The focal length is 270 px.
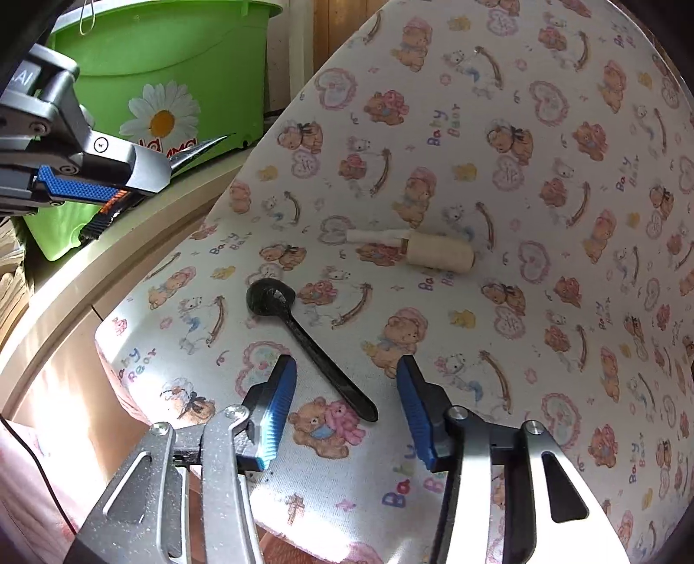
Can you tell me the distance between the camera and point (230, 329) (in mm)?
148

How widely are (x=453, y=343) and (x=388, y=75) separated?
197 millimetres

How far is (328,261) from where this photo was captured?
195 mm

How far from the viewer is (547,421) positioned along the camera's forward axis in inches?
4.02

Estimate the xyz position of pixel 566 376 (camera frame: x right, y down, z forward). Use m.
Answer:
(0.140, 0.053, 0.120)

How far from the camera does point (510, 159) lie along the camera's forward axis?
155mm

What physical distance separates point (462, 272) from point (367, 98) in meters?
0.152

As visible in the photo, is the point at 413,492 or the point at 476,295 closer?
the point at 413,492

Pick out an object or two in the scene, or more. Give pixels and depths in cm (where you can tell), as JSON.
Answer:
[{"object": "black plastic spoon", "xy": [304, 334], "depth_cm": 14.4}, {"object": "white rolled scrap", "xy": [375, 237], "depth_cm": 20.8}, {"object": "sachet", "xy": [104, 215]}, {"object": "cream thread spool", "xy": [440, 252]}]

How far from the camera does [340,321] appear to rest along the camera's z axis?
0.155 metres

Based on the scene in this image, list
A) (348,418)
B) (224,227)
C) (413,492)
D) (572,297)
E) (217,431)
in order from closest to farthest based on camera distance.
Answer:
(217,431), (413,492), (348,418), (572,297), (224,227)

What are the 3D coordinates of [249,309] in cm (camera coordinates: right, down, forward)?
(-6.2, 1.0, 16.0)

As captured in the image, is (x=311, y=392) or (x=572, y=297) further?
(x=572, y=297)

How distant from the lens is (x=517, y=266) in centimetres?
18.5

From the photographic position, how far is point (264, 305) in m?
0.158

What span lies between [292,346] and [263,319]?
0.027 m

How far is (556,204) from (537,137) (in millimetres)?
55

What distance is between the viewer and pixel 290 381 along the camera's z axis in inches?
4.30
